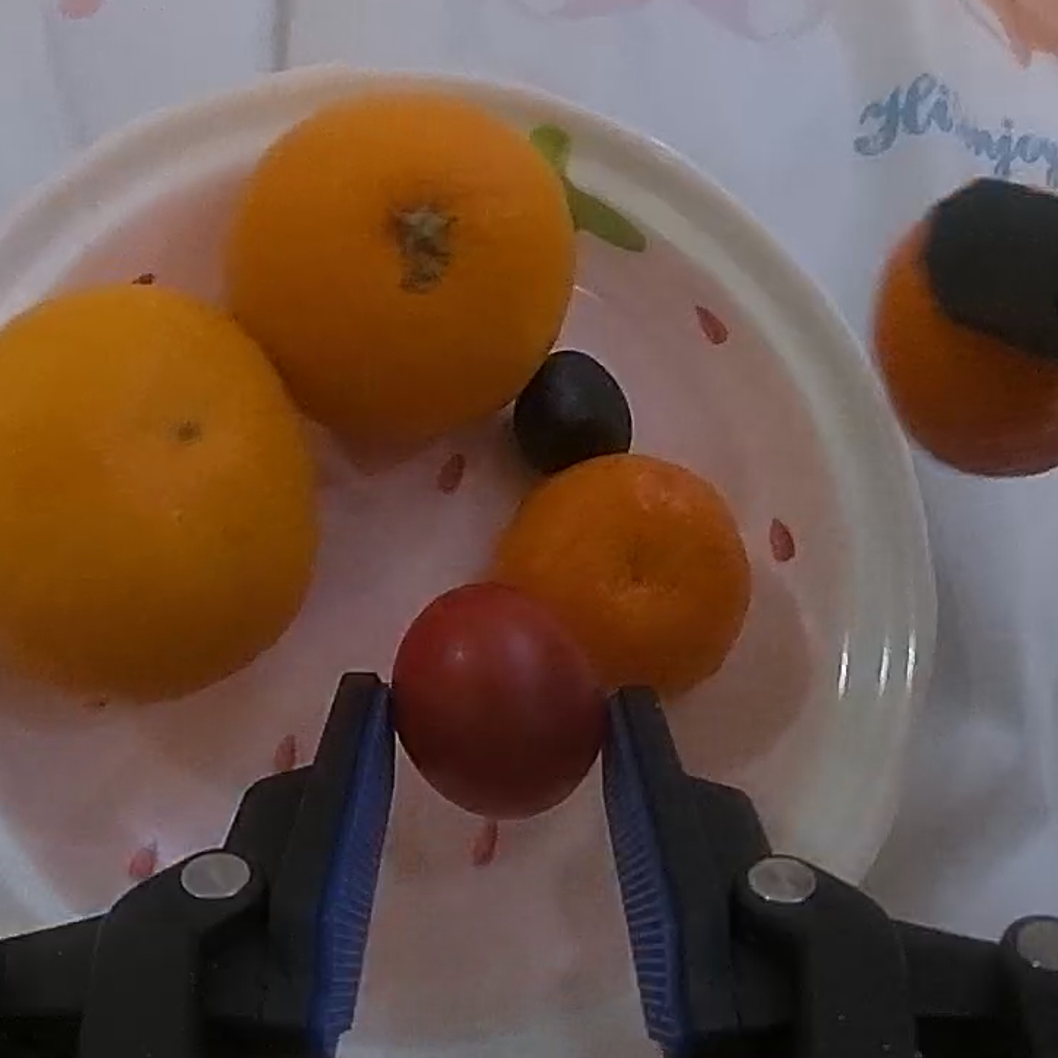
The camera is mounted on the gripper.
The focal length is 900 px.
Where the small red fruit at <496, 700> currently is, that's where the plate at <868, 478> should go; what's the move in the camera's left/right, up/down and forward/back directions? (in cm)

left: 8 cm, down: 3 cm and back: 6 cm

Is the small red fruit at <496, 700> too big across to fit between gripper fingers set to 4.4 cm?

no

